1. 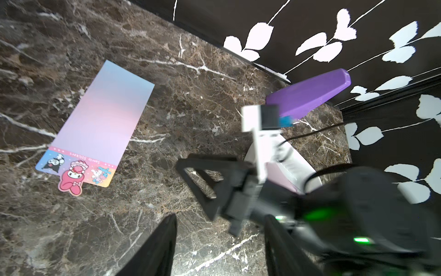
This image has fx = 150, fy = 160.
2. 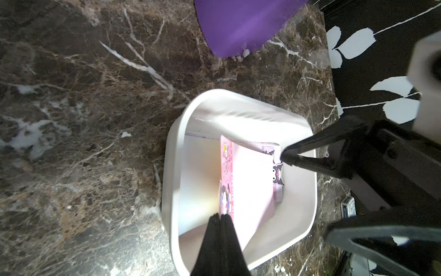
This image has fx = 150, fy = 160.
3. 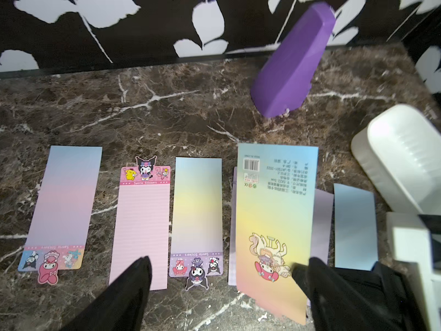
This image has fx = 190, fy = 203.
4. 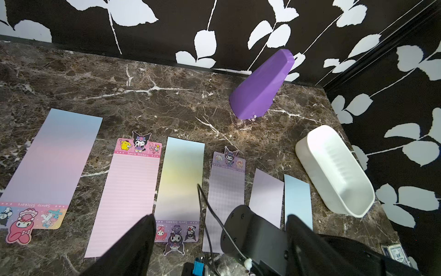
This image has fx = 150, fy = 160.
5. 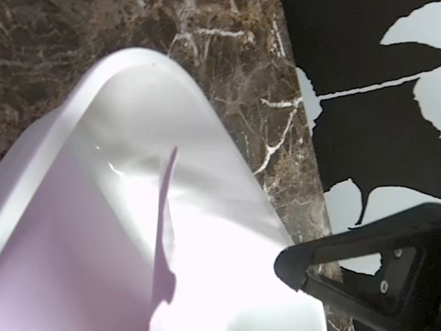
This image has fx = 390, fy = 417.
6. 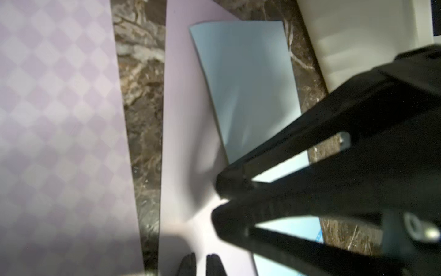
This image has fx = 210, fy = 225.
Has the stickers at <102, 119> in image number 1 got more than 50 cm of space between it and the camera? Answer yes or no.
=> No.
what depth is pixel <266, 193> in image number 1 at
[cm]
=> That's 17.6 cm.
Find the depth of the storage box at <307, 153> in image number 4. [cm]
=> Close to 46.0 cm.
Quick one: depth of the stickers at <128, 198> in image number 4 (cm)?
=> About 30.8 cm from the camera.
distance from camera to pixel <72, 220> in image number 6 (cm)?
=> Estimated at 6.3 cm.
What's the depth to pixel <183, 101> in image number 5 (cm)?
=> Around 17.7 cm.
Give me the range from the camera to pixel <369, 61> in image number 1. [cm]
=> 53.2 cm from the camera.
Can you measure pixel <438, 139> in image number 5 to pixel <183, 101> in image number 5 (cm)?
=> ~45.6 cm
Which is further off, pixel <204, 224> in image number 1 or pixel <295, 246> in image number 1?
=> Pixel <204, 224> in image number 1 is farther.
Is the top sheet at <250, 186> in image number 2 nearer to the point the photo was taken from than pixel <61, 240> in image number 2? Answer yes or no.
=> No.
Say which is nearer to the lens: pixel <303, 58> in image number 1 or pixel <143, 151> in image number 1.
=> Pixel <143, 151> in image number 1.
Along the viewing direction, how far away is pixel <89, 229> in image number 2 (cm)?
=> Pixel <89, 229> in image number 2 sits about 13.6 cm away.
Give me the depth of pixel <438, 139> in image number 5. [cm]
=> It's 54.4 cm away.
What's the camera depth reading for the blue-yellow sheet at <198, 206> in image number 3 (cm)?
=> The depth is 36.6 cm.
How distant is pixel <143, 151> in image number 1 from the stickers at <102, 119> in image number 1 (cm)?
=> I get 8.7 cm.
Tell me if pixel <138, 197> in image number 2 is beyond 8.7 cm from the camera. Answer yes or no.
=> Yes.
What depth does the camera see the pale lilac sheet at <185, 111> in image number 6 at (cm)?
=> Maybe 9.9 cm.
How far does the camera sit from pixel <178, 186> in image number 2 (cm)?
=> Estimated at 11.6 cm.
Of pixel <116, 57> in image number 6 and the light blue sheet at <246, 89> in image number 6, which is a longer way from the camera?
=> It would be the light blue sheet at <246, 89> in image number 6.
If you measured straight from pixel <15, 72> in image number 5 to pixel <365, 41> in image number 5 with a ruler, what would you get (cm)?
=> ~46.7 cm
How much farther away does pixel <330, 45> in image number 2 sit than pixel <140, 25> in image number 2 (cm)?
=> It's 41.0 cm farther away.
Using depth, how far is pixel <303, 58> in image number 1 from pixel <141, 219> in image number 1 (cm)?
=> ~63.7 cm
